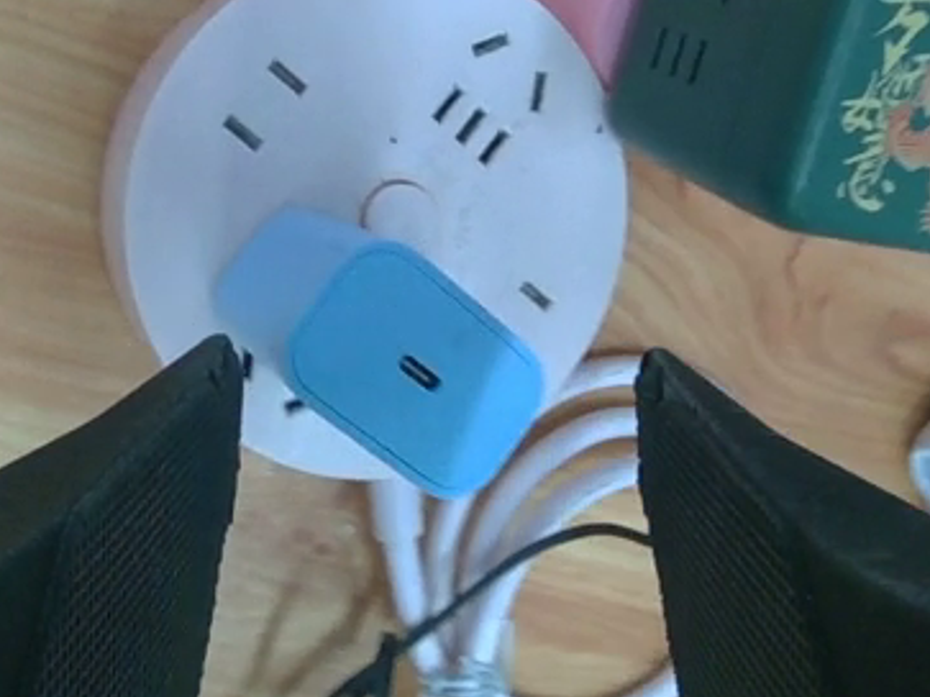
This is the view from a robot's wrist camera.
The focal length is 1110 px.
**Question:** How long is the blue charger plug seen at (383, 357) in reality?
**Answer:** 5.5 cm end to end.

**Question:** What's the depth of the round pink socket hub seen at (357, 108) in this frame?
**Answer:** Somewhere near 20.1 cm.

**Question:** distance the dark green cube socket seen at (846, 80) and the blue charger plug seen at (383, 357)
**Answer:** It's about 8.3 cm.

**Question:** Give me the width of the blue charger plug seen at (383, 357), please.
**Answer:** Just about 2.8 cm.

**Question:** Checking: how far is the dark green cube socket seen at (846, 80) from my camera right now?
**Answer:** Roughly 17.0 cm.

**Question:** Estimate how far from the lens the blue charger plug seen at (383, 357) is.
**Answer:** The camera is 16.3 cm from the blue charger plug seen at (383, 357).

